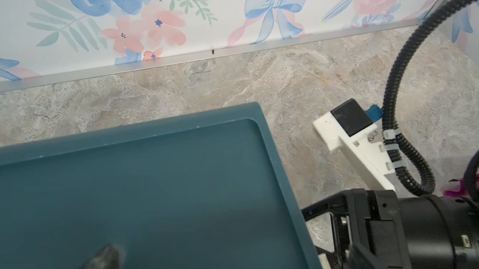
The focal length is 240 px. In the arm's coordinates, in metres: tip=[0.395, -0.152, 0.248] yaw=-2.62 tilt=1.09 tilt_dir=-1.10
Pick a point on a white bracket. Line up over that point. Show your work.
White bracket: pixel (367, 154)
Going straight down, the gripper lands at: (232, 257)
Gap right in the image ≈ 0.123 m
Gap up in the image ≈ 0.082 m
Image right, in the arm's axes = (cos(yaw), sin(yaw)) = (cos(-2.62), sin(-2.62)) = (-0.867, -0.498)
Image up, in the arm's axes = (-sin(yaw), cos(yaw)) = (0.498, -0.867)
Move = gap right × image right + gap up × image up = 0.123 × (-0.867, -0.498) + 0.082 × (0.498, -0.867) = (-0.066, -0.132) m
Target = tip + move = (0.395, -0.152) + (-0.066, -0.132) = (0.329, -0.284) m
Distance to move = √((-0.066)² + (-0.132)²) = 0.148 m
Lined up to begin with (within 0.02 m)? 0.148 ≥ 0.02, so no
